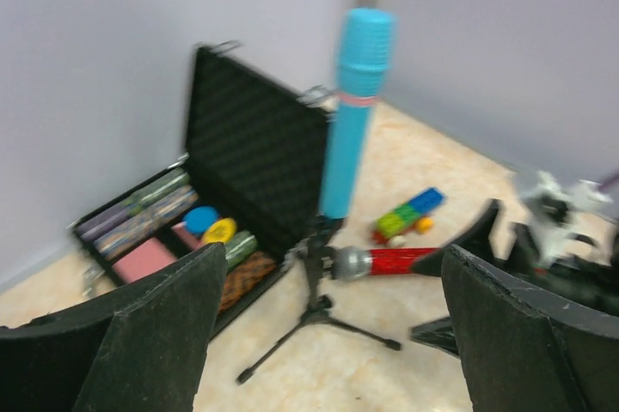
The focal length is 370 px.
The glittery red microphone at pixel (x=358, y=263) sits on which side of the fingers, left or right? right
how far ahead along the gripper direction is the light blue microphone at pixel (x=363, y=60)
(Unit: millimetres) 193 millimetres
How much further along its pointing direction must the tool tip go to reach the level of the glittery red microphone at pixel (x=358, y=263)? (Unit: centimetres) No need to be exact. 20 centimetres
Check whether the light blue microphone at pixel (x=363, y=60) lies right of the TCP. yes
